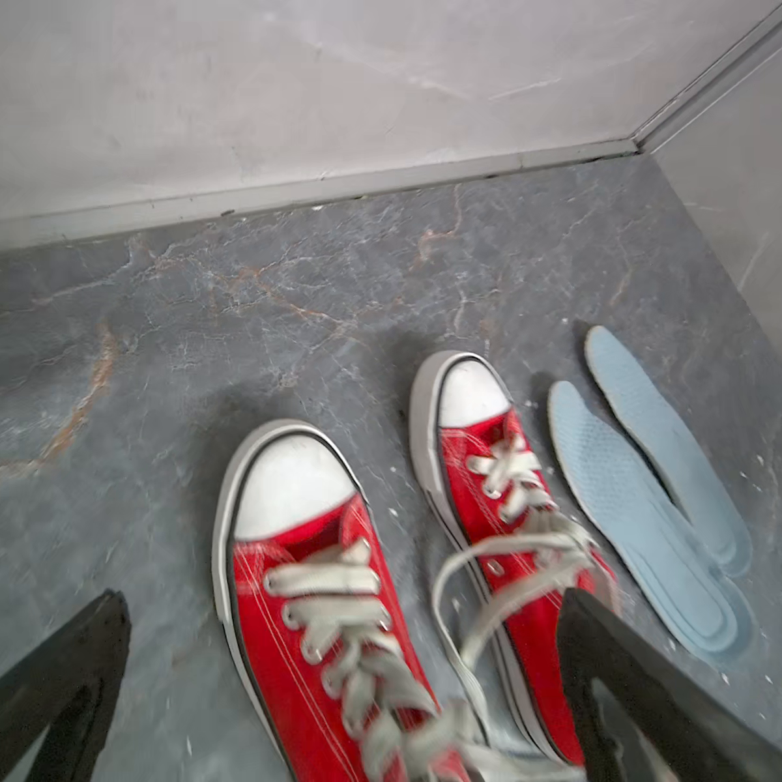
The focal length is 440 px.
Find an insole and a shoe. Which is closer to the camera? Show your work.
Insole: at (701, 607), depth ≈ 36.3 cm
Shoe: at (532, 555), depth ≈ 25.2 cm
Depths: 25.2 < 36.3
Answer: shoe
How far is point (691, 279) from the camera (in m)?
0.56
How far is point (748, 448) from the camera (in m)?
0.48
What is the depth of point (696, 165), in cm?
65.4
